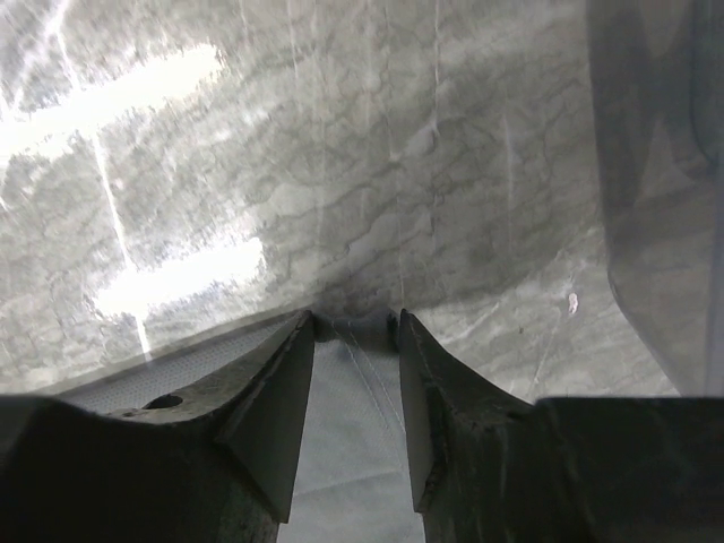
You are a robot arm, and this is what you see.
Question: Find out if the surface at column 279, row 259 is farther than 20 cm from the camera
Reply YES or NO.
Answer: NO

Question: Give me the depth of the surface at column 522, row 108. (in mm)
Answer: Close to 130 mm.

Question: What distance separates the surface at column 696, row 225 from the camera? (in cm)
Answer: 15.1 cm, roughly.

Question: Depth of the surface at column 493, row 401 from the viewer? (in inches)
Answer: Maybe 3.1 in.

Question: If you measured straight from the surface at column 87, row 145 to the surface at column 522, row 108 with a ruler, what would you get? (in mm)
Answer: Looks like 126 mm.

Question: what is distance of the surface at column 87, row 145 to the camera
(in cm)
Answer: Around 12.6 cm.

